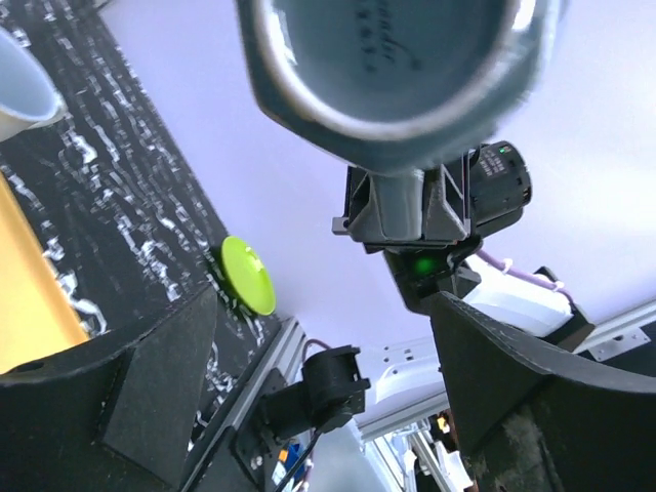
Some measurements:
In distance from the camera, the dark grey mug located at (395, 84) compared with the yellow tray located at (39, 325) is closer.
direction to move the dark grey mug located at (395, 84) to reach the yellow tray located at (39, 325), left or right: left
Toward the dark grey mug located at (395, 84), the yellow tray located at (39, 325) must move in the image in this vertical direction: up.
